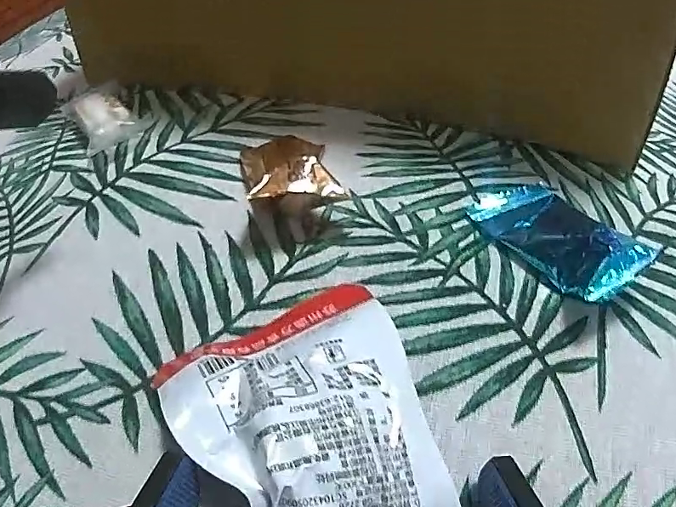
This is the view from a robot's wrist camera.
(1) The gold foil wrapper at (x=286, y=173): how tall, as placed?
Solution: 2 cm
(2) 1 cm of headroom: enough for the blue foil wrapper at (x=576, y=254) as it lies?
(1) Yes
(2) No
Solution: 2
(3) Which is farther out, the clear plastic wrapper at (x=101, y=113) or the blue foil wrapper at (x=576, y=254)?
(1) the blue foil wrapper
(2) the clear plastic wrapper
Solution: 2
